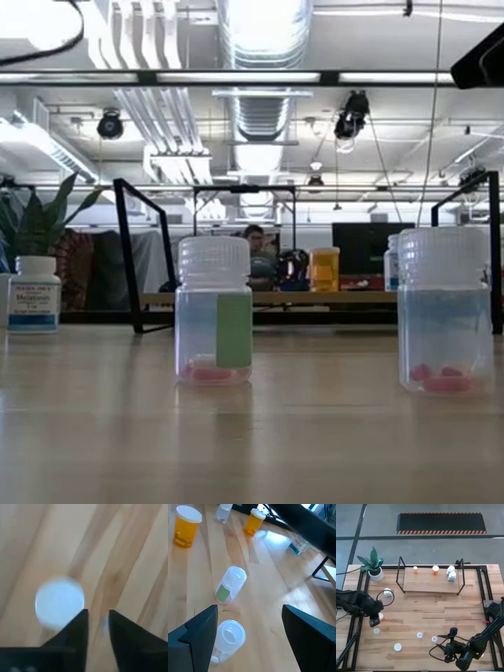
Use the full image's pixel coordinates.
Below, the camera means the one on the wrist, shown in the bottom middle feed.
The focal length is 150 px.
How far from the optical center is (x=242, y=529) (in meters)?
0.482

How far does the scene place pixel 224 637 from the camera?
15.7 centimetres

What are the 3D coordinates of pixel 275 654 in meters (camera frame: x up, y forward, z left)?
(-0.108, 0.246, -0.037)

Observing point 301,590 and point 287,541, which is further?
point 287,541

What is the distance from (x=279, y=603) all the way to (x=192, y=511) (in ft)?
0.829

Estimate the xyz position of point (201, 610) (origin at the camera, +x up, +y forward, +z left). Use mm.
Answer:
(-35, 232, 79)

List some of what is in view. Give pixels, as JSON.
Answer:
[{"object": "clear bottle", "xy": [228, 637]}]

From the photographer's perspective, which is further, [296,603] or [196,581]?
[296,603]

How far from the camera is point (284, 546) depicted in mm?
550

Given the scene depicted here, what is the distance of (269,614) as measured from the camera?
0.973 ft

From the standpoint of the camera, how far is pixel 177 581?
24.4 cm

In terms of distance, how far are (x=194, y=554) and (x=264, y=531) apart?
0.327m

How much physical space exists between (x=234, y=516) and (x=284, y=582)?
0.300 meters

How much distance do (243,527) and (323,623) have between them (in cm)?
47.7

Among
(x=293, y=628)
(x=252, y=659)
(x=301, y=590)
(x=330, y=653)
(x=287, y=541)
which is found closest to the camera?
(x=330, y=653)

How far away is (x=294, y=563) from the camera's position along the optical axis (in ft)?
1.643

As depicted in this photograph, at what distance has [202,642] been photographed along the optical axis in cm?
6.9

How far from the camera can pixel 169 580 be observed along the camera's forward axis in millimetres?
237
